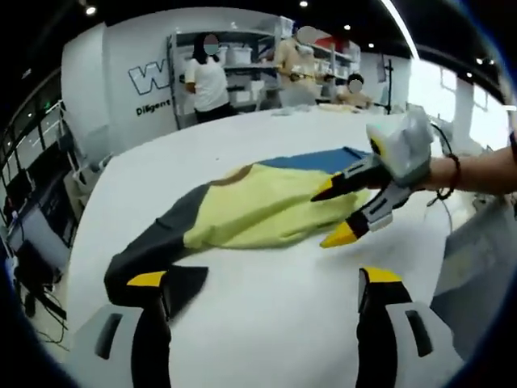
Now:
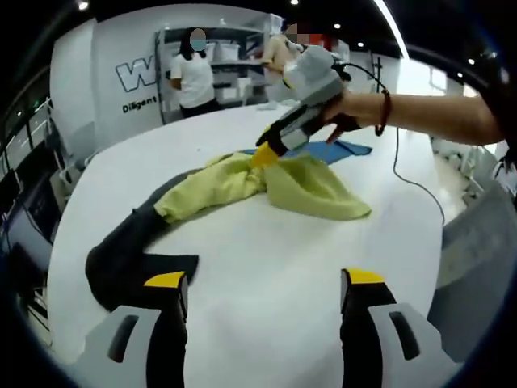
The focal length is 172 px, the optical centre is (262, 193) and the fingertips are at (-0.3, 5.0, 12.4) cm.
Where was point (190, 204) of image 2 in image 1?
[213, 218]
